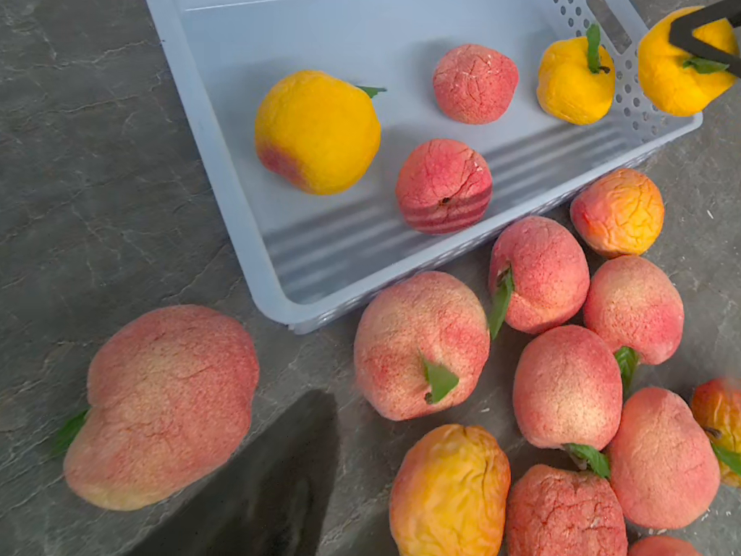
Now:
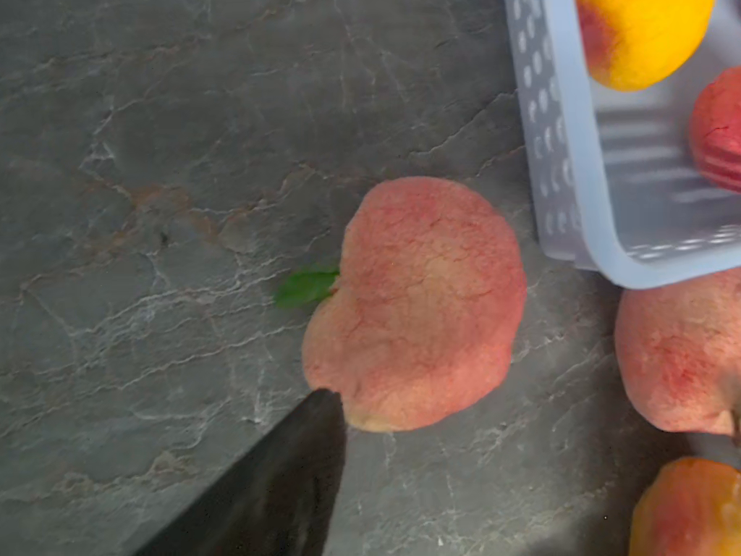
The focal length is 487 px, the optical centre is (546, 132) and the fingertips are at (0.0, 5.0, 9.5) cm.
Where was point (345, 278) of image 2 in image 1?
[91, 402]
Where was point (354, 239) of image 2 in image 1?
[94, 372]
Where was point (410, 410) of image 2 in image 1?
[158, 472]
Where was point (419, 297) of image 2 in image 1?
[145, 389]
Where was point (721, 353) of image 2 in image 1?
[399, 344]
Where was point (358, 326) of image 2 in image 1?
[102, 427]
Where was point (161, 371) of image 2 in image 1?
out of view
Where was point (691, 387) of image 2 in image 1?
[389, 376]
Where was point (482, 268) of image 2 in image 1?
[199, 353]
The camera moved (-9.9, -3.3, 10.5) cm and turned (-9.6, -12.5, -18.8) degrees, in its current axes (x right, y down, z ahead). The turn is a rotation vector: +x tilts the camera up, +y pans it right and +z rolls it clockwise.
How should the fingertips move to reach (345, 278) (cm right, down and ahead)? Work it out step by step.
In image 1: (91, 402)
Lens distortion: small, but non-square pixels can throw off triangulation
Depth by eye: about 14.8 cm
Right of the camera: about -6.1 cm
Down from the camera: about 4.1 cm
Offset = (right, down, depth) - fingertips = (-6.1, 4.1, 14.8) - (0.0, 5.0, 9.5) = (-6.1, -0.9, 5.3) cm
Is that point where the fingertips would close? no
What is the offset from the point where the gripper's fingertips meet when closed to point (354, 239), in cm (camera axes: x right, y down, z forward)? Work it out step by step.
In image 1: (94, 372)
Lens distortion: small
Without the rotation = (94, 372) rotated by (9.6, 12.5, 18.8) degrees = (243, 140)
Disparity in x = 243 - 354 = -111 px
Pixels from centre = 243 - 546 = -303 px
Depth = (focal length * move right - pixels from centre * move ahead) / disparity = (487 * (-9.9) - (-303) * 10.5) / (-111) = (-4821.3 - (-3181.5)) / (-111) = -1639.8 / (-111) = 14.8 cm
Right of the camera: about -5.8 cm
Down from the camera: about 3.1 cm
Offset = (right, down, depth) - fingertips = (-5.8, 3.1, 14.8) - (0.0, 5.0, 9.5) = (-5.8, -1.9, 5.3) cm
Is that point where the fingertips would close? no
